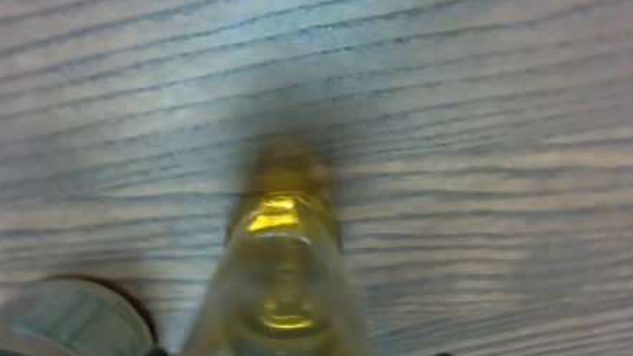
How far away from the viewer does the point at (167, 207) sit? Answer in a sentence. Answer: Its depth is about 18 cm.
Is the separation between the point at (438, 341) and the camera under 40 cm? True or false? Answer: true
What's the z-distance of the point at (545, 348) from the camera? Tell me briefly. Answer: About 20 cm.
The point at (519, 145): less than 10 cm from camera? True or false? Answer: false
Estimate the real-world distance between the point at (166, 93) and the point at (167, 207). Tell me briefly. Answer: Close to 4 cm.
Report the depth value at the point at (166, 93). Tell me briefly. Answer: Roughly 18 cm from the viewpoint.
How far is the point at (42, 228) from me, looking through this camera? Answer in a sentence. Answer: The point at (42, 228) sits about 18 cm away.
